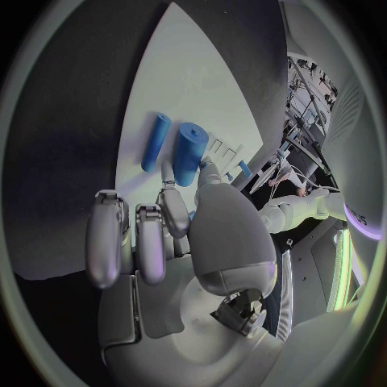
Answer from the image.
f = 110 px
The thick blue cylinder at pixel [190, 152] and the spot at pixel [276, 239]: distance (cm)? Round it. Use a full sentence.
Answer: The real-world distance between the thick blue cylinder at pixel [190, 152] and the spot at pixel [276, 239] is approximately 322 cm.
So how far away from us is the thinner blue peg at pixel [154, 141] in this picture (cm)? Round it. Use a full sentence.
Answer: The thinner blue peg at pixel [154, 141] appears at a camera distance of 9 cm.
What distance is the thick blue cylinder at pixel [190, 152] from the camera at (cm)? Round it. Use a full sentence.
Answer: Seen from the camera, the thick blue cylinder at pixel [190, 152] lies at a depth of 10 cm.
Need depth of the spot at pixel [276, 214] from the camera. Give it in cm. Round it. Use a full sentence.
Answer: From the viewpoint of this photo, the spot at pixel [276, 214] is 32 cm away.
